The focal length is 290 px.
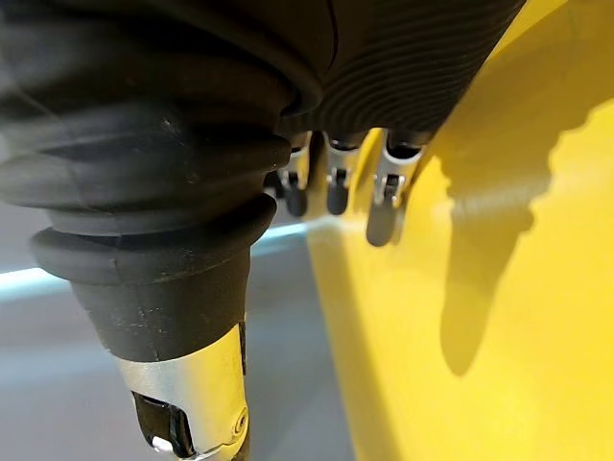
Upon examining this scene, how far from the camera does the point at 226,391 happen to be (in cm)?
8.3

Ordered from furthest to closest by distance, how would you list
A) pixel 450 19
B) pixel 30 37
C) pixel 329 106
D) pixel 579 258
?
pixel 579 258 → pixel 329 106 → pixel 450 19 → pixel 30 37

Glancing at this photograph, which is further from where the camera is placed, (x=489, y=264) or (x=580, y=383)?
(x=489, y=264)

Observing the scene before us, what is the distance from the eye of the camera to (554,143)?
127 millimetres

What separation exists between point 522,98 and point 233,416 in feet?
0.611

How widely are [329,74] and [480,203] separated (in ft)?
0.403

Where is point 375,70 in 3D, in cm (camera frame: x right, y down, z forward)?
(2.0, -4.4, 7.5)

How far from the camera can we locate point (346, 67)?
7.4 cm

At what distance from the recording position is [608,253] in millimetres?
108

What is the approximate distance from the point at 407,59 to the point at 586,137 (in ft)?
0.317

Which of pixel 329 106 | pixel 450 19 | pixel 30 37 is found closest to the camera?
pixel 30 37

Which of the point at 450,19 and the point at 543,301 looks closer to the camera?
the point at 450,19

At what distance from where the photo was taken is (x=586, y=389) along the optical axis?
0.111m

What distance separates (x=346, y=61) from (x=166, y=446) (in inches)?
4.56

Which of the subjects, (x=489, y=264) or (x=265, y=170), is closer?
(x=265, y=170)

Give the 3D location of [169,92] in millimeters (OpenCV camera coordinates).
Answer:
(-19, -22, 43)

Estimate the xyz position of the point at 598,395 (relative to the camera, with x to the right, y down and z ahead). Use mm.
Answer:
(114, 58, 107)

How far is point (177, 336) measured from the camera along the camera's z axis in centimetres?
7.2

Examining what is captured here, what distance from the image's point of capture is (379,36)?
64 mm

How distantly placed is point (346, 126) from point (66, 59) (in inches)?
3.05

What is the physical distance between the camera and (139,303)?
2.58 inches

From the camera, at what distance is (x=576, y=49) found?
0.370 ft

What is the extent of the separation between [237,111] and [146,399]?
0.079m
